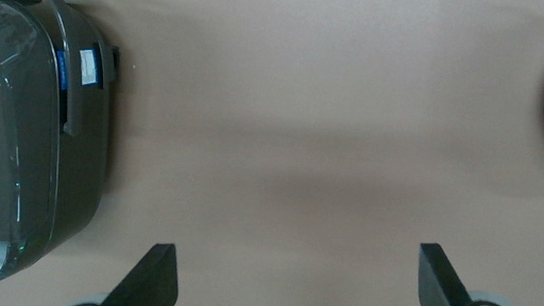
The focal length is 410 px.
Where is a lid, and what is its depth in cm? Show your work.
Location: (19, 95)
Edge pixels: (19, 5), (19, 252)
Apparent size = 252 - 5 = 247 px
Actual size ≈ 28.5 cm
Distance from the camera = focal length · actual size / apparent size = 410 · 28.5 / 247 = 47.3 cm
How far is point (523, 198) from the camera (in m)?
0.595
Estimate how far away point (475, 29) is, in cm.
57.0
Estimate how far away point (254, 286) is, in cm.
64.5
